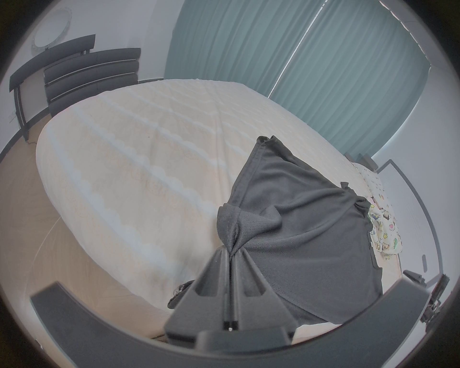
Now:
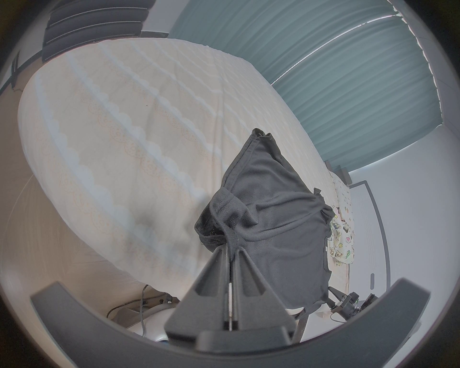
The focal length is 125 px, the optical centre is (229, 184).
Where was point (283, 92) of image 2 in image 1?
[281, 100]
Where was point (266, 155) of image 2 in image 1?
[276, 158]
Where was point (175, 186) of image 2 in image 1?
[182, 202]
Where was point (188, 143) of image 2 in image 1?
[191, 161]
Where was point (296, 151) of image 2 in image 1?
[310, 149]
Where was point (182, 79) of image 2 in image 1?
[178, 110]
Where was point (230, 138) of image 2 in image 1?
[234, 150]
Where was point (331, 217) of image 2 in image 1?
[368, 208]
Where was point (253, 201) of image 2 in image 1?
[272, 206]
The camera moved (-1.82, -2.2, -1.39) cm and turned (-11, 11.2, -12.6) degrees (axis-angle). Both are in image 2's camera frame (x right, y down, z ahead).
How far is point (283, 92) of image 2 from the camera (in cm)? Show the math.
Match in image 1: (281, 100)
Lens distortion: too large to triangulate
Depth by eye: about 118.6 cm
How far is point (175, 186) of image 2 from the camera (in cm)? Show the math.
Match in image 1: (182, 202)
Lens distortion: small
With the camera's turn undone = (182, 202) rotated by (11, -11.2, 12.6) degrees = (151, 164)
Parallax in x = 151 - 175 = -24 px
Pixels from centre = 151 - 229 = -78 px
Depth = (focal length * move right - pixels from centre * move ahead) / parallax = (125 * (-1.82) - (-78) * (-1.39)) / (-24) = (-227.5 - 108.42) / (-24) = -335.92 / (-24) = 14.0 cm
